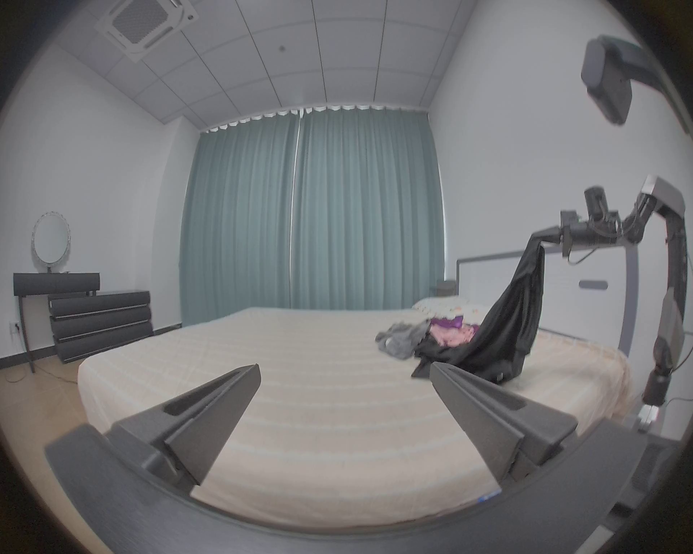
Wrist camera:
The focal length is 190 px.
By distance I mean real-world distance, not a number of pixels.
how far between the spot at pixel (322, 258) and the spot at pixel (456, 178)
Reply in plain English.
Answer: My estimate is 1.60 meters.
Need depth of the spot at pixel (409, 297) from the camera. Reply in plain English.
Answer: It's roughly 1.96 meters from the lens.
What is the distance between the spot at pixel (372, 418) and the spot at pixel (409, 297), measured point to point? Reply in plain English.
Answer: Just about 1.73 meters.
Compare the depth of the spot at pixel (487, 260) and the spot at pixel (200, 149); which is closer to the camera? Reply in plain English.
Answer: The spot at pixel (487, 260) is closest.
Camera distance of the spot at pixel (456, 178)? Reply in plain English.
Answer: Estimated at 1.57 meters.
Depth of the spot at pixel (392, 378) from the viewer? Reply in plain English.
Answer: Roughly 0.51 meters from the viewpoint.
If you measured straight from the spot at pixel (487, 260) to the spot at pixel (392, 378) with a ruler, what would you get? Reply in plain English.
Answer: About 1.22 meters.
